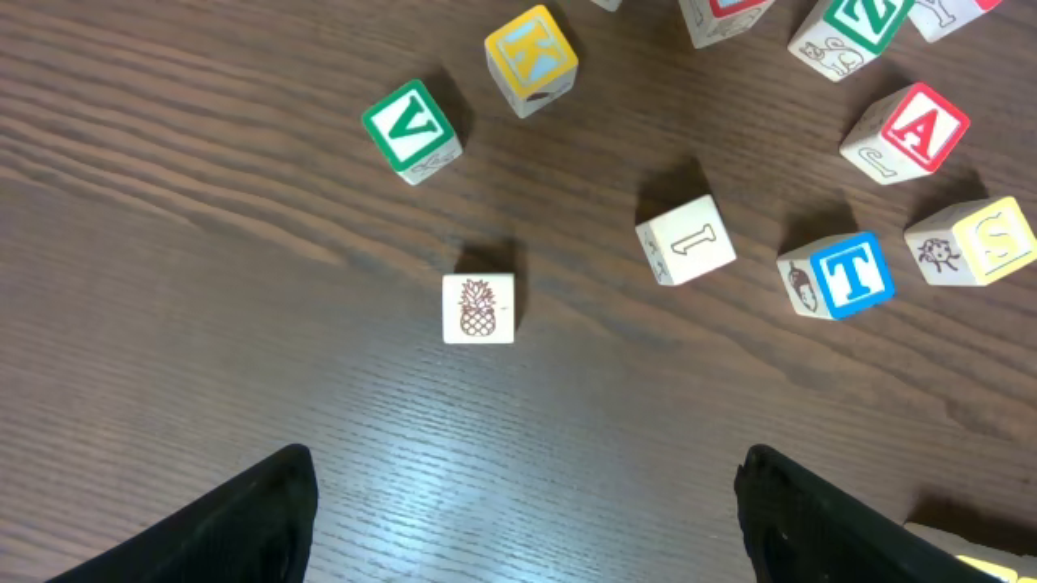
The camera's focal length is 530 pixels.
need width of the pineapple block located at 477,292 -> The pineapple block located at 477,292: about 3.0 centimeters.
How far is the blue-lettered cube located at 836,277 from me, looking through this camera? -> 22.3 centimeters.
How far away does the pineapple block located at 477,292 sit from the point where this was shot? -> It's roughly 22.3 centimeters from the lens.
